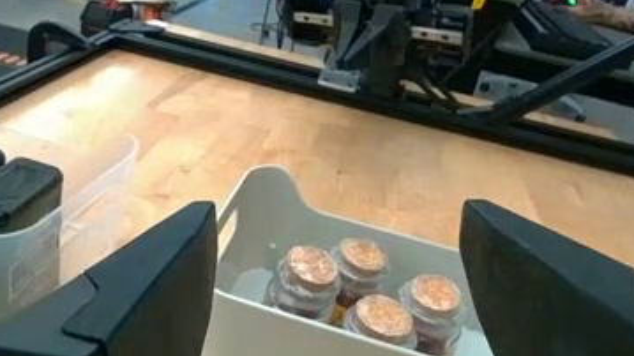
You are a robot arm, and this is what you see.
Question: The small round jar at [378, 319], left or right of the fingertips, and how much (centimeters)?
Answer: 3.9 centimeters right

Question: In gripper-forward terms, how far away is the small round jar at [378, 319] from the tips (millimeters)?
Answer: 144 millimeters

